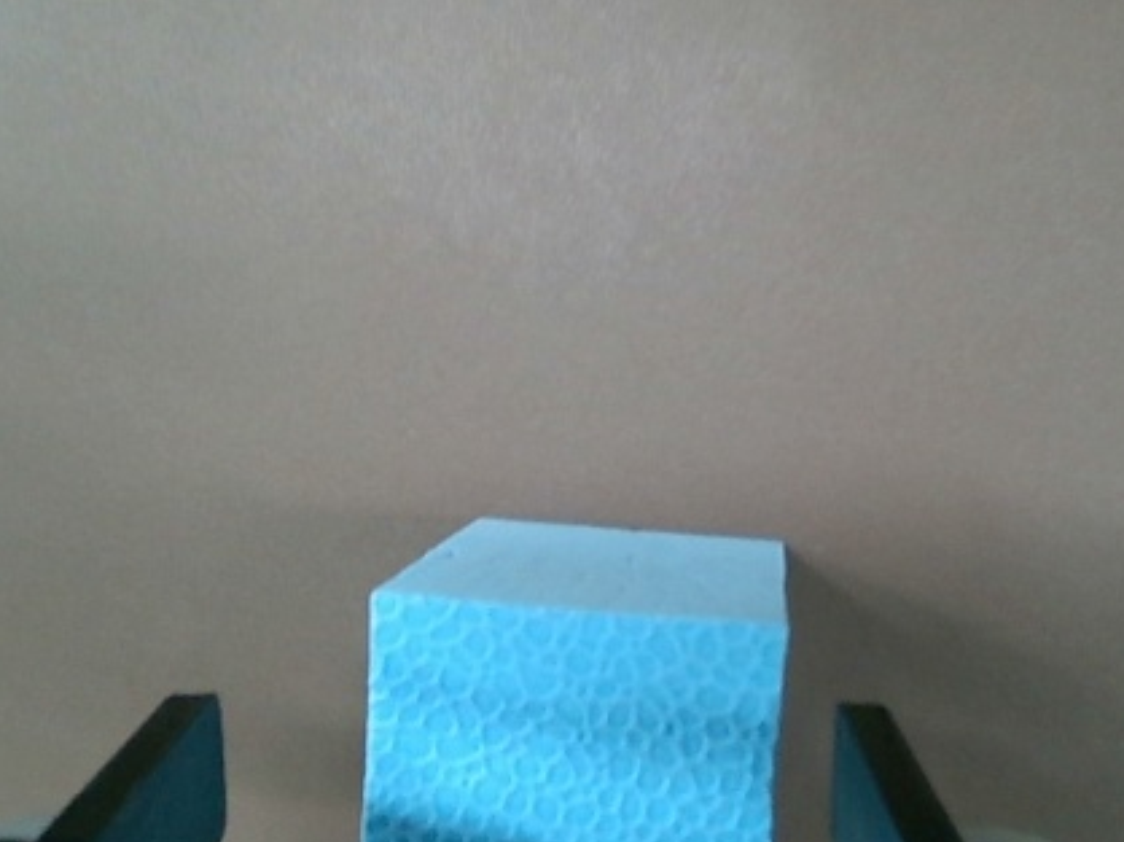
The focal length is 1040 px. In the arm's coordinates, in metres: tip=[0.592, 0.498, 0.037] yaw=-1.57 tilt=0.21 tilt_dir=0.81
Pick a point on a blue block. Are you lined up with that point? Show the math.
Blue block: pixel (576, 759)
Going straight down, the gripper lands at: (537, 724)
Error right in the picture: about 0.009 m
Error up in the picture: about 0.002 m
Picture right, in the arm's axes = (cos(yaw), sin(yaw)) = (cos(-1.57), sin(-1.57)) = (0.001, -1.000)
Picture up, in the arm's axes = (-sin(yaw), cos(yaw)) = (1.000, 0.001)
Move = error right * picture right + error up * picture up = 0.009 * (0.001, -1.000) + 0.002 * (1.000, 0.001) = (0.002, -0.009) m
Goal = tip + move = (0.592, 0.498) + (0.002, -0.009) = (0.594, 0.489) m
Distance to move = sqrt(0.002^2 + (-0.009)^2) = 0.009 m
Lined up (within 0.02 m)? 0.009 < 0.02, so yes
